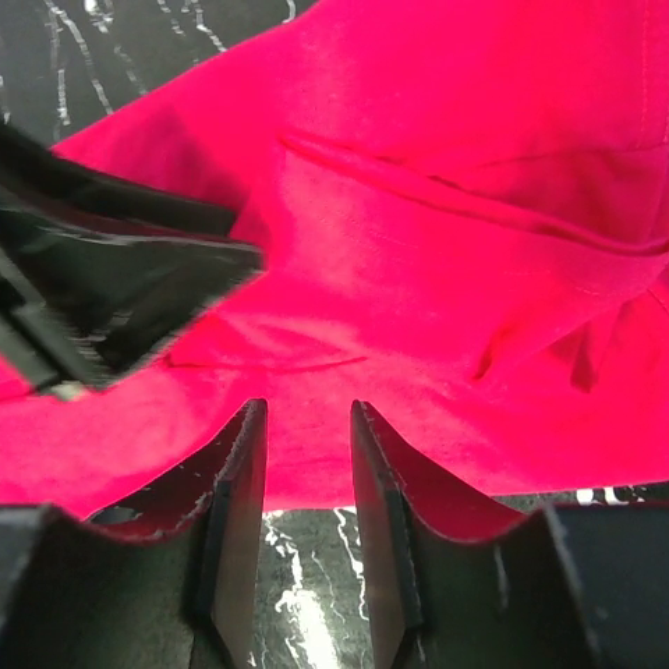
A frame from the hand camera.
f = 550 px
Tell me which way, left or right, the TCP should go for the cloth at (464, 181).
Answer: Right.
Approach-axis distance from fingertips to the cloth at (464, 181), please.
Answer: 99 mm.
